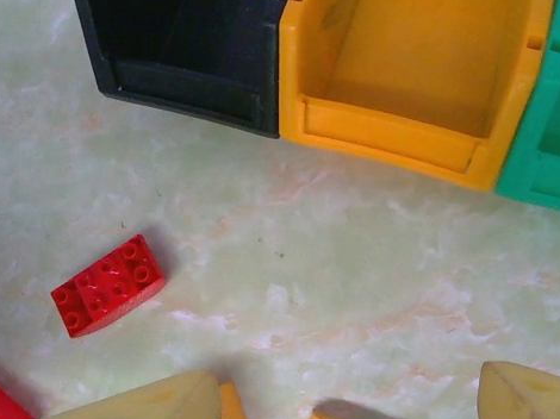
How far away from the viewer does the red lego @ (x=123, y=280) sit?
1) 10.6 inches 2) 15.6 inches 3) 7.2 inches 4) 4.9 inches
1
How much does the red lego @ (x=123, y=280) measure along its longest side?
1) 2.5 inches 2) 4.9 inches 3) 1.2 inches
1
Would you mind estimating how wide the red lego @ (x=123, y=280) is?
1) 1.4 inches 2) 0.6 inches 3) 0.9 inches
1
